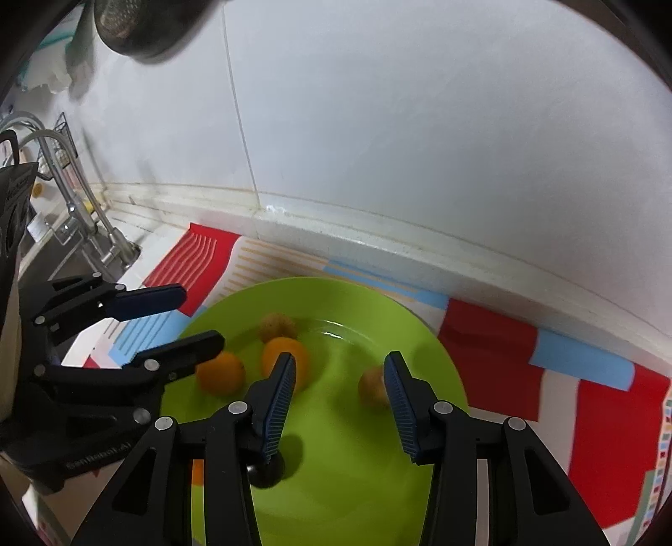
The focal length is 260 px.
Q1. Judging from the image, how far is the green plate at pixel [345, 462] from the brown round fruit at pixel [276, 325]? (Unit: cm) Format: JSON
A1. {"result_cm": 10.0}

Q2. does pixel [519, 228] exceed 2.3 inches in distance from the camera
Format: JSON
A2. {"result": true}

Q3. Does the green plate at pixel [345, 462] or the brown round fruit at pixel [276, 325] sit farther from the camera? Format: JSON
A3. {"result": "brown round fruit"}

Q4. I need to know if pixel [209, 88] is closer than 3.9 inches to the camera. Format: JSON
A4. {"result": false}

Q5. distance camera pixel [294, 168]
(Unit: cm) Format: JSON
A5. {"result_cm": 18.5}

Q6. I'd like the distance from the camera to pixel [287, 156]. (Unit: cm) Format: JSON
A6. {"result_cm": 17.8}

